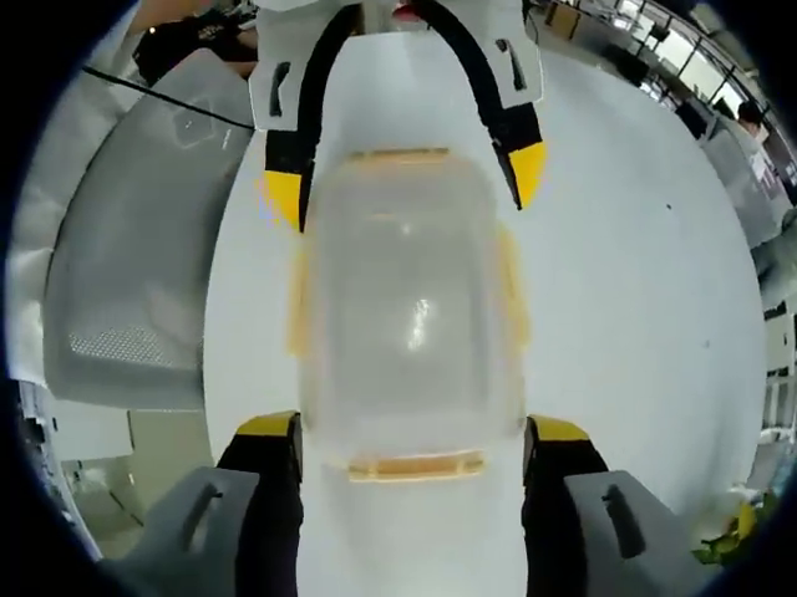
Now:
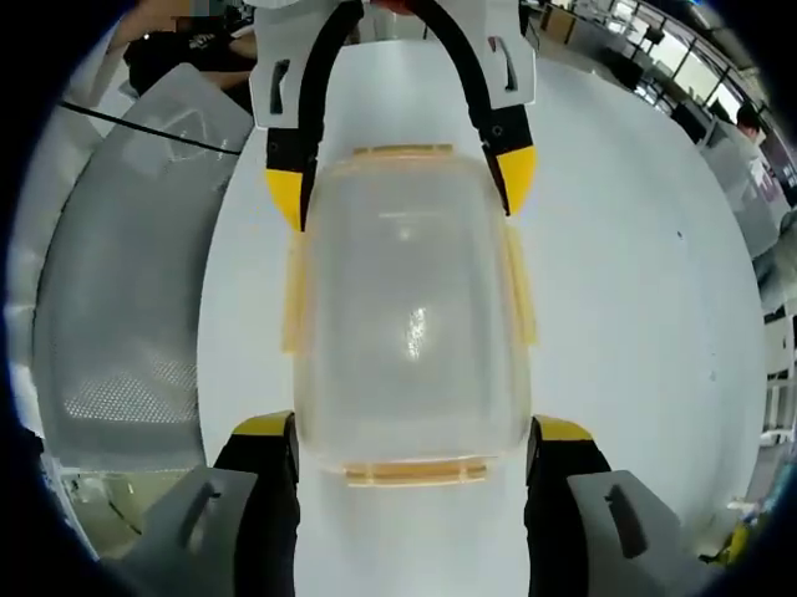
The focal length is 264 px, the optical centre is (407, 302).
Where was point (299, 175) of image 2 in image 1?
on the gripper
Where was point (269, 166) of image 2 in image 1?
on the gripper
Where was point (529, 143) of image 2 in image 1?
on the gripper
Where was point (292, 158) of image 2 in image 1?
on the gripper
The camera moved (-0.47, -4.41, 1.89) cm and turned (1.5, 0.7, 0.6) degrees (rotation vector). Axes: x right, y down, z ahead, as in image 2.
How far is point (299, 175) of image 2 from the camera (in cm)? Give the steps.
In image 1: it moves with the camera, so can't triangulate
Depth by eye: about 11.0 cm
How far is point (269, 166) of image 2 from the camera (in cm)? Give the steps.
In image 1: it moves with the camera, so can't triangulate
Depth by eye: about 10.4 cm
